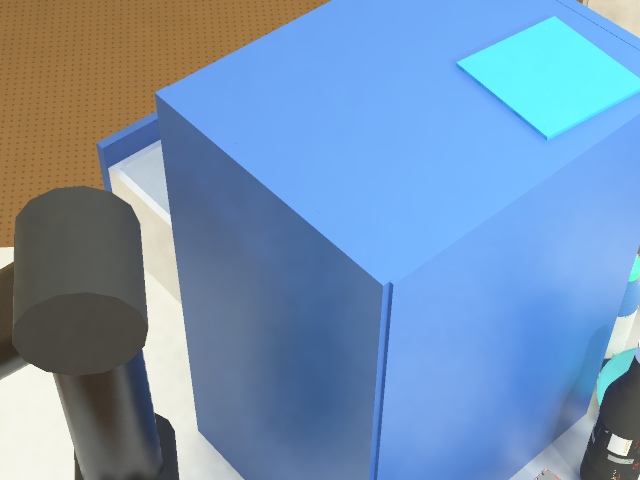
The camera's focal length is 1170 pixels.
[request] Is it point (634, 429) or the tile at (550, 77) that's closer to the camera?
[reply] Looks like the tile at (550, 77).
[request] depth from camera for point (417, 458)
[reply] Somewhere near 40.2 in.
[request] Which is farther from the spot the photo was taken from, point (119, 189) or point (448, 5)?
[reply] I think point (119, 189).
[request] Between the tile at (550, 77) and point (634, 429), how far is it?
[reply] About 15.4 in, straight-line.
